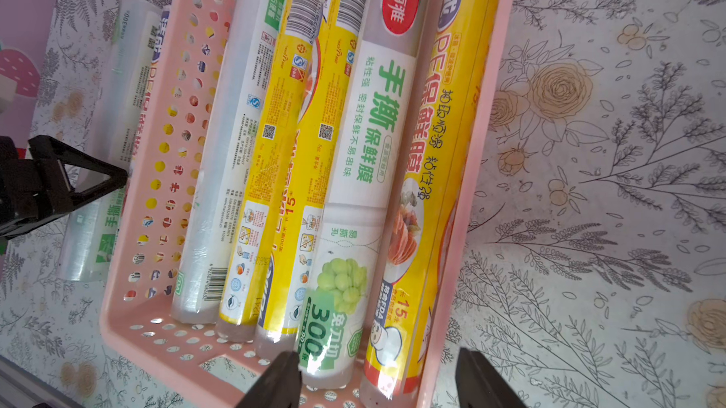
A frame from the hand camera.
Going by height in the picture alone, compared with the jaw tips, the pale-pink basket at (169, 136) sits higher.
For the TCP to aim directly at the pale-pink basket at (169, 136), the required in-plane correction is 17.9 centimetres to the left and 3.2 centimetres up.
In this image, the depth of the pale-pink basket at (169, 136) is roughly 24.3 centimetres.
